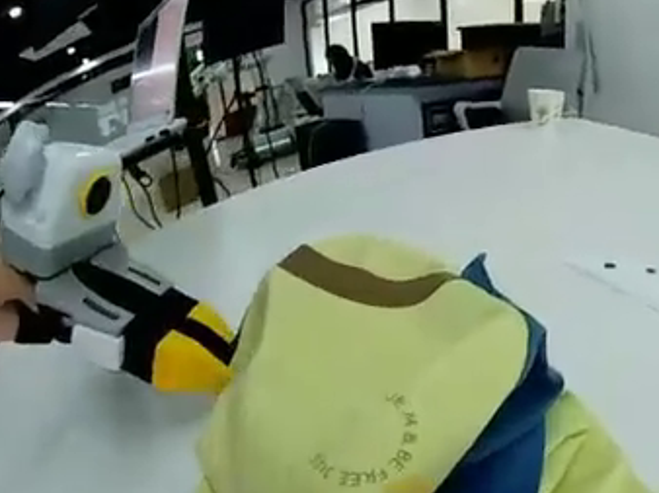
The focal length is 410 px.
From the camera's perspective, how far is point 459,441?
0.115 metres

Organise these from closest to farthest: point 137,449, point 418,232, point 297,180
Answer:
point 137,449, point 418,232, point 297,180

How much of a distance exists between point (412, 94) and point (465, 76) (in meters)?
0.310

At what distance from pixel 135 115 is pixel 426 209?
47.6 centimetres

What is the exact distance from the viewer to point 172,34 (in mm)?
578

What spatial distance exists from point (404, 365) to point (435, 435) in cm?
3.2

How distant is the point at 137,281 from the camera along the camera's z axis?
0.244 m

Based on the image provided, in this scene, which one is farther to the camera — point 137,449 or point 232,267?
point 232,267

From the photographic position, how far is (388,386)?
13.6 cm

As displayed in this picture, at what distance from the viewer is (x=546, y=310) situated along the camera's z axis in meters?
0.237

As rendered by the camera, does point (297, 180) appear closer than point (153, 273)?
No

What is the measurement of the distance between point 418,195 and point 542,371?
336mm

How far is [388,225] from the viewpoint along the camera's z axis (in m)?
0.404

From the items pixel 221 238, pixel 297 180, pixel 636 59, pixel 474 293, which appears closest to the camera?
pixel 474 293

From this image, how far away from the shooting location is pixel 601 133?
0.688m

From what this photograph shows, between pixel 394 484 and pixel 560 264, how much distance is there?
246mm

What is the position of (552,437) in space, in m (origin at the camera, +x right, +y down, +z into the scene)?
(0.090, 0.079, 0.138)

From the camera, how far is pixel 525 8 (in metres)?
2.941

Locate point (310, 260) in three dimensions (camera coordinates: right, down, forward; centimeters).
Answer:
(-1.0, 0.7, 21.6)

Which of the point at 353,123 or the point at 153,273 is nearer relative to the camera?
the point at 153,273

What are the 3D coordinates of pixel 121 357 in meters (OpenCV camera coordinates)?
(-0.120, 0.053, 0.204)

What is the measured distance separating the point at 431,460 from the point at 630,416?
121 mm

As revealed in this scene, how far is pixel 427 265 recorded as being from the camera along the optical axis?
0.686 ft
